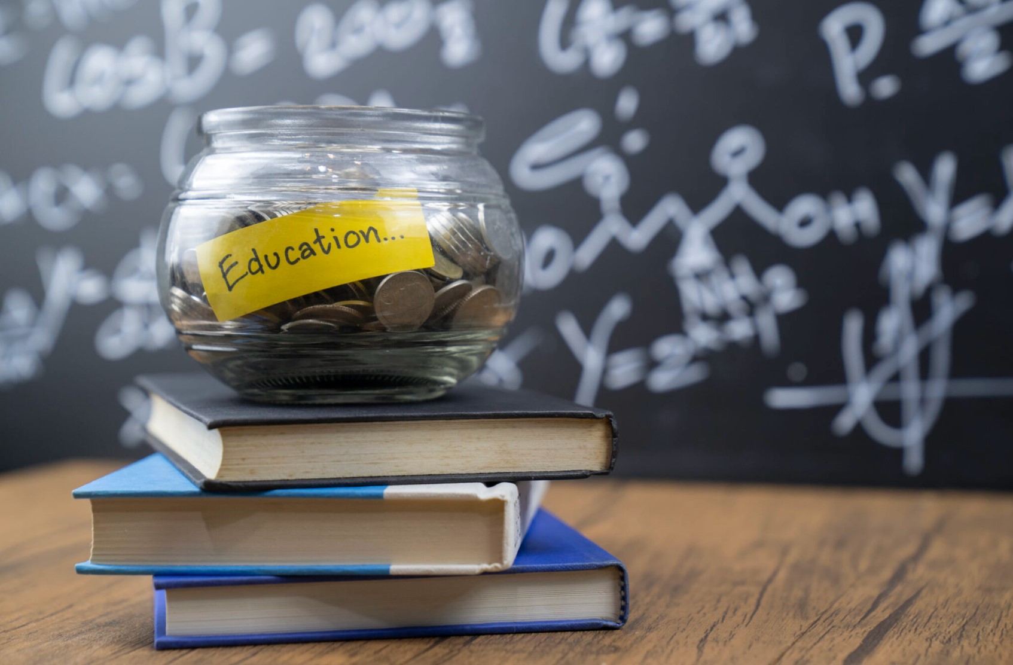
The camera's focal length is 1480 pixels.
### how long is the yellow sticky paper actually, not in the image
0.075 m

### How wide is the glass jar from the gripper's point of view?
0.123 m

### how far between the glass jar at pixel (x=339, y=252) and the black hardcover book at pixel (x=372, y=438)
0.062 m

